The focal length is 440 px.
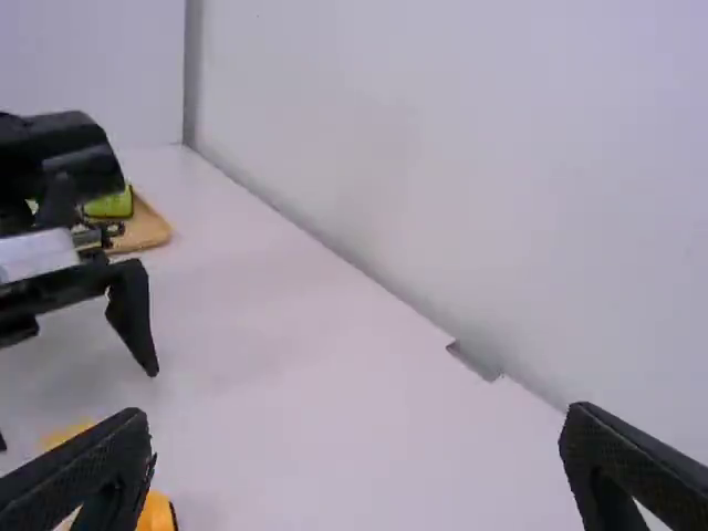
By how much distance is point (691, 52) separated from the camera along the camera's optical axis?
0.339 metres

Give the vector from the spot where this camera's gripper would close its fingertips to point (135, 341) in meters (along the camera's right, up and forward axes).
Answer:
(-0.165, -0.018, 0.228)

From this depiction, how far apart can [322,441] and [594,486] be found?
302 mm

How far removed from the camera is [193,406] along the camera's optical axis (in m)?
0.360

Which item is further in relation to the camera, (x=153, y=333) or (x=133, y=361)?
(x=153, y=333)

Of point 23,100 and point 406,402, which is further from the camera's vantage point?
point 23,100

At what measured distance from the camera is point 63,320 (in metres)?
0.410

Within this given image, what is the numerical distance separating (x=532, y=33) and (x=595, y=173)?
14.8 cm

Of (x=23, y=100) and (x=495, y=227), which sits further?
(x=23, y=100)

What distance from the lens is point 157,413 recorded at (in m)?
0.346

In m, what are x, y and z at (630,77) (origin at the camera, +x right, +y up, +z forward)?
(0.237, 0.166, 0.370)

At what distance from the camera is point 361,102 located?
58.3 centimetres

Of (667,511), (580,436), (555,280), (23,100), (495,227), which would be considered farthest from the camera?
(23,100)

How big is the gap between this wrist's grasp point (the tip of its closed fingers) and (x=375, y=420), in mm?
312

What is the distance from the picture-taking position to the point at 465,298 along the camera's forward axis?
534mm

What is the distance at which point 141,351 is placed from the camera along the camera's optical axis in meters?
0.322

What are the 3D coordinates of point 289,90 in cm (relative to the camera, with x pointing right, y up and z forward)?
(-10.3, 28.2, 67.7)

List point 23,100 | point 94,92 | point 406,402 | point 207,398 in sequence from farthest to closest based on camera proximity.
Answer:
point 94,92 → point 23,100 → point 406,402 → point 207,398

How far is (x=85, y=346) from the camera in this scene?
388 millimetres

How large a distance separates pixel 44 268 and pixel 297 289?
0.323 m

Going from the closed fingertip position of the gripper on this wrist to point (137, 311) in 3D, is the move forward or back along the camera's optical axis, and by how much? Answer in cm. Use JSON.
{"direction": "forward", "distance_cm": 22.6}

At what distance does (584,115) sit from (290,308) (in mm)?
360

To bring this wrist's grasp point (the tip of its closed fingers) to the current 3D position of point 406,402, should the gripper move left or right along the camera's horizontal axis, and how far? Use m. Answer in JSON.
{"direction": "right", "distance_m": 0.049}

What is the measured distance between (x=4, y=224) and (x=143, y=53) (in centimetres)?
62.1

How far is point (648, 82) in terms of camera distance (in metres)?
0.362

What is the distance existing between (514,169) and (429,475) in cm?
31.3

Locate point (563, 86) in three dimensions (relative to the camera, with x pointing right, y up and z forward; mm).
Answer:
(197, 174, 407)
